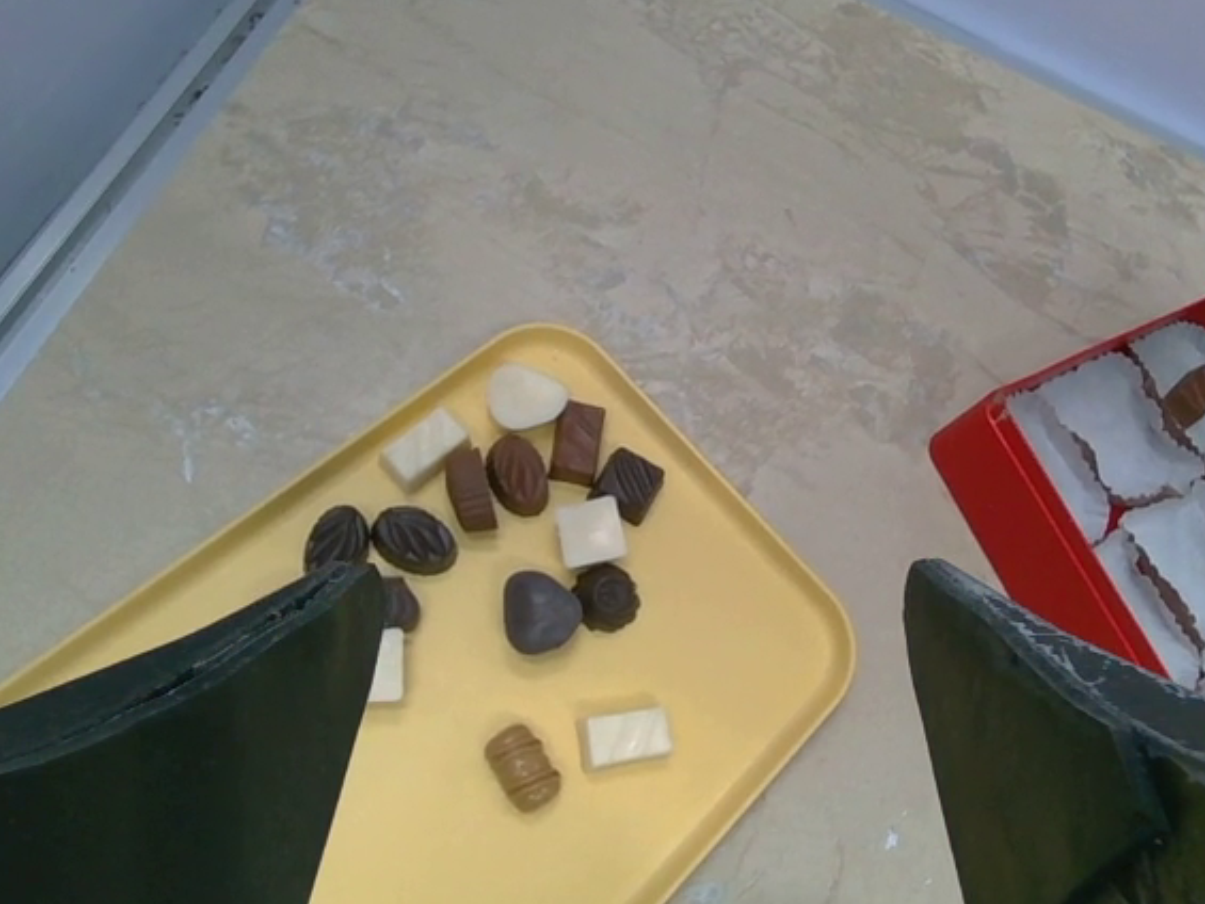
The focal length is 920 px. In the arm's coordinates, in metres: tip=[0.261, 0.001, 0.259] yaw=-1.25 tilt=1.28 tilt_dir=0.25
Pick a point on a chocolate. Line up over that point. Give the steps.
Chocolate: at (412, 540)
Where the gripper would land: (517, 739)
Error right in the image ~ -0.048 m
Error up in the image ~ 0.074 m
Image right, in the arm's axes = (cos(yaw), sin(yaw)) = (cos(-1.25), sin(-1.25)) = (0.315, -0.949)
Image up, in the arm's axes = (-sin(yaw), cos(yaw)) = (0.949, 0.315)
Move = error right * image right + error up * image up = -0.048 * (0.315, -0.949) + 0.074 * (0.949, 0.315) = (0.055, 0.069) m
New position = tip + move = (0.261, 0.001) + (0.055, 0.069) = (0.316, 0.070) m
Distance to move = sqrt(0.055**2 + 0.069**2) = 0.088 m
Lined up to begin with (within 0.02 m)? 0.088 >= 0.02, so no
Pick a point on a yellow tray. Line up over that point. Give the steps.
Yellow tray: at (732, 651)
Where the gripper would land: (517, 739)
Error right in the image ~ 0.090 m
Error up in the image ~ 0.041 m
Image right, in the arm's axes = (cos(yaw), sin(yaw)) = (cos(-1.25), sin(-1.25)) = (0.315, -0.949)
Image up, in the arm's axes = (-sin(yaw), cos(yaw)) = (0.949, 0.315)
Move = error right * image right + error up * image up = 0.090 * (0.315, -0.949) + 0.041 * (0.949, 0.315) = (0.067, -0.072) m
New position = tip + move = (0.261, 0.001) + (0.067, -0.072) = (0.328, -0.071) m
Distance to move = sqrt(0.067**2 + (-0.072)**2) = 0.098 m
Lined up to begin with (within 0.02 m)? 0.098 >= 0.02, so no
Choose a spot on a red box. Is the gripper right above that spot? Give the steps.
Red box: at (1016, 514)
Where the gripper would land: (517, 739)
Error right in the image ~ 0.217 m
Error up in the image ~ 0.103 m
Image right, in the arm's axes = (cos(yaw), sin(yaw)) = (cos(-1.25), sin(-1.25)) = (0.315, -0.949)
Image up, in the arm's axes = (-sin(yaw), cos(yaw)) = (0.949, 0.315)
Move = error right * image right + error up * image up = 0.217 * (0.315, -0.949) + 0.103 * (0.949, 0.315) = (0.166, -0.173) m
New position = tip + move = (0.261, 0.001) + (0.166, -0.173) = (0.427, -0.172) m
Distance to move = sqrt(0.166**2 + (-0.173)**2) = 0.240 m
Lined up (within 0.02 m)? 0.240 >= 0.02, so no
